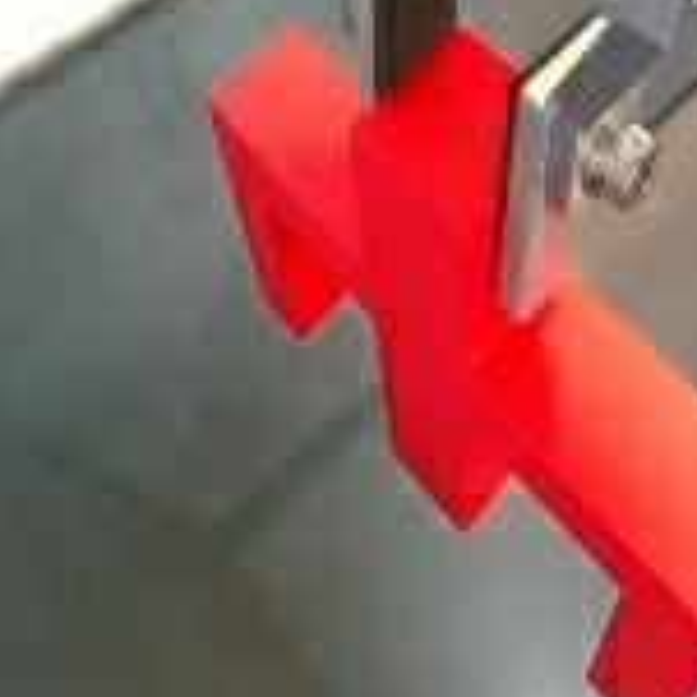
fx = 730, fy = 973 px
### How much more distant than the spot at pixel (473, 177) is the spot at pixel (66, 362)?
A) 72 millimeters B) 248 millimeters C) 134 millimeters
B)

